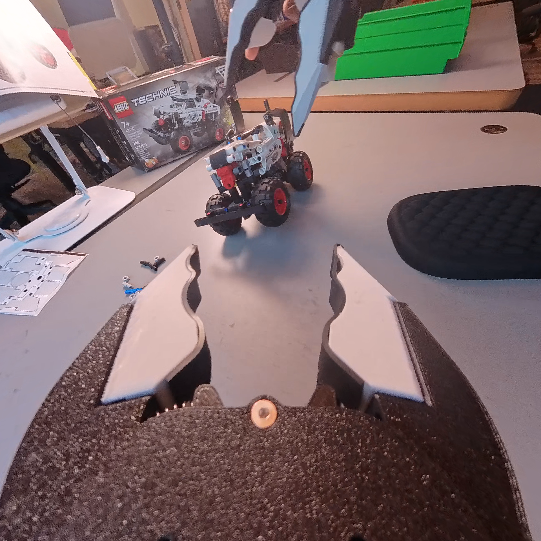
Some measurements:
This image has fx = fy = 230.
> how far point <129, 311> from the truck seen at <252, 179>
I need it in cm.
about 21.6 centimeters
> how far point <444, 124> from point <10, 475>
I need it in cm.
about 72.4 centimeters
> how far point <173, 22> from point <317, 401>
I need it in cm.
about 554.4 centimeters
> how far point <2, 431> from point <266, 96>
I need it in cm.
about 78.6 centimeters
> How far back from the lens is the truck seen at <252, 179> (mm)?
about 261 millimeters
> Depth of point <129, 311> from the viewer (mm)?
about 85 millimeters
